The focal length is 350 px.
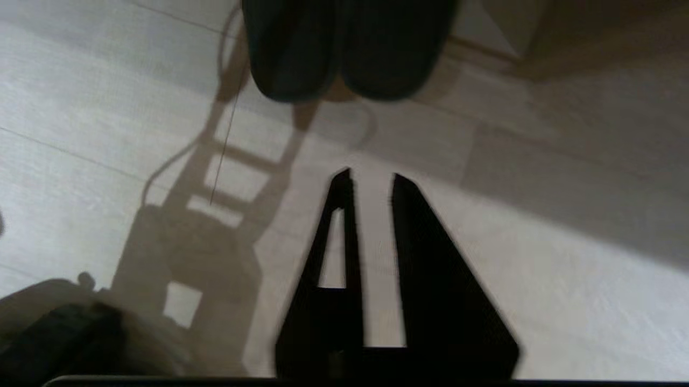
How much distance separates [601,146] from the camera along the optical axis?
0.35 m

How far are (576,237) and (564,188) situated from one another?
0.06 meters

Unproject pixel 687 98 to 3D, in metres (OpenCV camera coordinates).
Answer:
(0.332, -0.091, 0.330)

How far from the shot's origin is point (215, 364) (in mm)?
480

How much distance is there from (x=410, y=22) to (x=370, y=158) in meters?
0.16

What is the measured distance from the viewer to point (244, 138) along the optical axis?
0.40 meters

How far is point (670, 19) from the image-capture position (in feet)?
1.04

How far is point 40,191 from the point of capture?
45.0 cm

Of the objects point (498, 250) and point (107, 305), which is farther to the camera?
point (107, 305)

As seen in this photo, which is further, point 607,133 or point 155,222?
point 155,222

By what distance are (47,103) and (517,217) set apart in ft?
1.87

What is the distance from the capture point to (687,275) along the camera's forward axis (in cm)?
37.0

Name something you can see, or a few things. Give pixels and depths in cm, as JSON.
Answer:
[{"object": "slippers", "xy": [344, 48], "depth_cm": 27.5}]

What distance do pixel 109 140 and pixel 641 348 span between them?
68.0 centimetres

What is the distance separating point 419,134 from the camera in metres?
0.37

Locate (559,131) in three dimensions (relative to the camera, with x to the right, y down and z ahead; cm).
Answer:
(22.1, -6.3, 35.3)

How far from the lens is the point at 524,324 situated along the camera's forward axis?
409 millimetres

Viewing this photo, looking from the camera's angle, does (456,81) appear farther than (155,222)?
No
